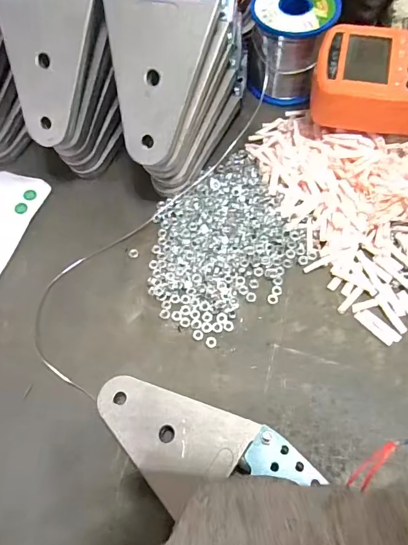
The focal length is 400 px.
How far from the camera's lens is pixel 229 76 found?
305mm

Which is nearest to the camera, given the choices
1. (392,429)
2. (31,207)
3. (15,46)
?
(392,429)

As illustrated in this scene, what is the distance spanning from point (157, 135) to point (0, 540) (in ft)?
0.833

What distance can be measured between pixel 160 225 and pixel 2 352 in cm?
14.0

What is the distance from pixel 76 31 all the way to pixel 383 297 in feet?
0.840

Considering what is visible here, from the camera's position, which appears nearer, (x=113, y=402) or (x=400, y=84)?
(x=113, y=402)

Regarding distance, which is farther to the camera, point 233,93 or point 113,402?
point 233,93

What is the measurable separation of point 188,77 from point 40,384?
0.698 ft

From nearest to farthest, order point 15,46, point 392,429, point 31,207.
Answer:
point 392,429, point 15,46, point 31,207

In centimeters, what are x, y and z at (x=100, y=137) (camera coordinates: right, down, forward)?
(-7.9, -10.3, 31.3)

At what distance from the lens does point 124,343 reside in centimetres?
26.8

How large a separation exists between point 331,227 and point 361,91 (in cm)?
8.9

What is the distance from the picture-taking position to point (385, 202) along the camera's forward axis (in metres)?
0.285

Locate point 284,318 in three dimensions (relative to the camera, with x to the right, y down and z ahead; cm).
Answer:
(5.4, 3.1, 27.1)

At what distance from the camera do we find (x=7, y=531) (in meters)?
0.222

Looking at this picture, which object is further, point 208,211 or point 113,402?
point 208,211

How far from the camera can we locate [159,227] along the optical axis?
30.3 cm

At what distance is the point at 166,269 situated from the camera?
286 mm

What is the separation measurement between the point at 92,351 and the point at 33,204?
0.127 m

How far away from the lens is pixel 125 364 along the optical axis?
262 millimetres

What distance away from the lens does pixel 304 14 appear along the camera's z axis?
0.306 meters

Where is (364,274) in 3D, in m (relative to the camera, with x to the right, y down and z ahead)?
(0.110, 0.002, 0.277)

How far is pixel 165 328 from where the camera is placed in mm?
271
